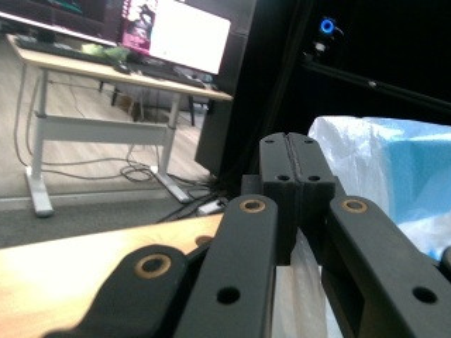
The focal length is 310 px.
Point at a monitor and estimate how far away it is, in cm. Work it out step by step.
Position in the image: (174, 31)
Edge pixels: (124, 17), (224, 46)
Size in the image = √((224 − 124)² + (46 − 17)²) = 104 px
Actual size ≈ 56.7 cm
Distance = focal length × actual size ÷ size in the image = 310 × 56.7 ÷ 104 = 169.0 cm
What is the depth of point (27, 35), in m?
1.42
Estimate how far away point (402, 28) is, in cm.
125.8
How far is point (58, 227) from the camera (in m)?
1.42
